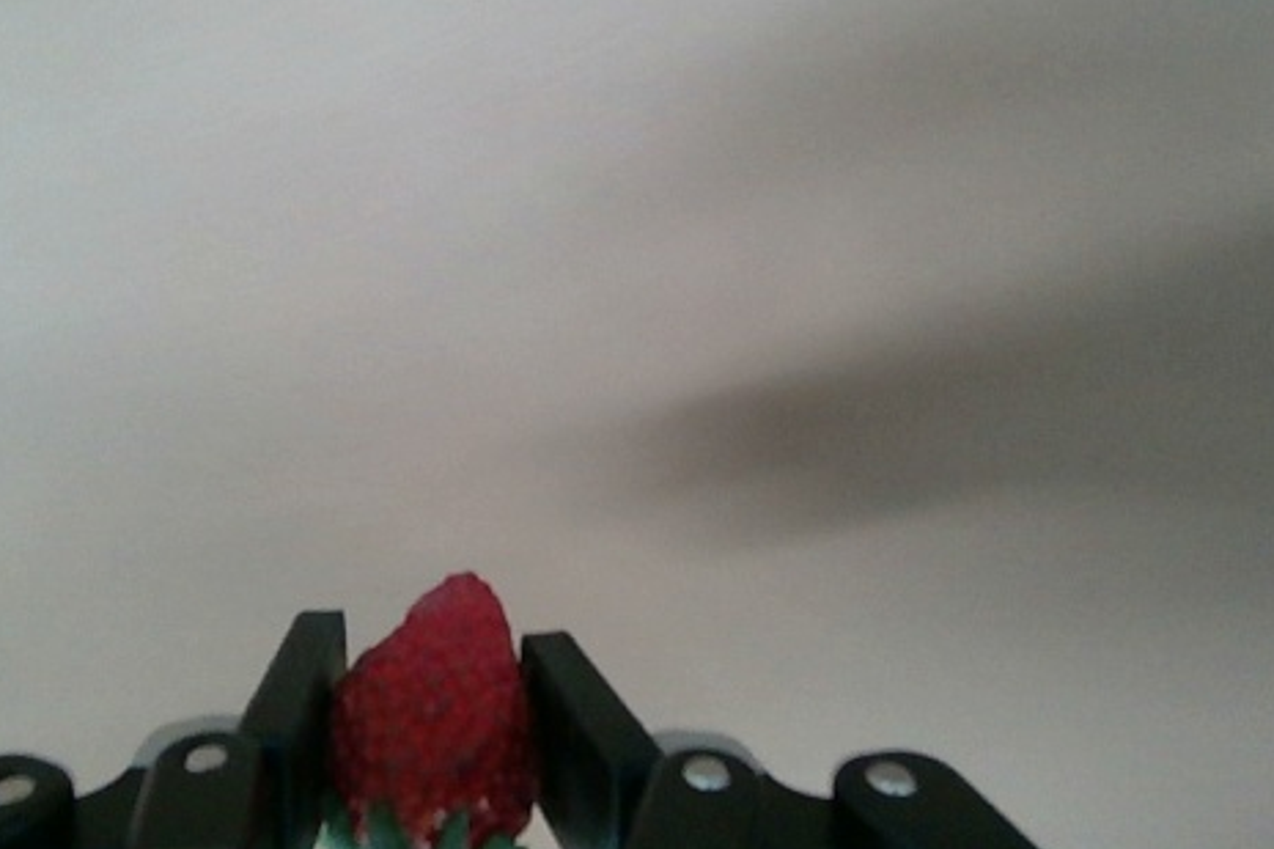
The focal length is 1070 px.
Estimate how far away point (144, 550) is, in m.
0.296
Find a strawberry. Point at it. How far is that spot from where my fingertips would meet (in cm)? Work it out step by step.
Where the fingertips would meet: at (447, 677), depth ≈ 16.4 cm
Strawberry: at (429, 732), depth ≈ 13.0 cm
Forward = object depth − fingertip depth = 13.0 − 16.4 = -3.4 cm
Right of the fingertips ≈ 0.0 cm
Down from the fingertips ≈ -0.5 cm
Straight-line distance = √(forward² + right² + down²) = √((-3.4)² + 0.0² + (-0.5)²) = 3.4 cm
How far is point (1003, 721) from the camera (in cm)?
24.2
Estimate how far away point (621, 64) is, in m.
0.223
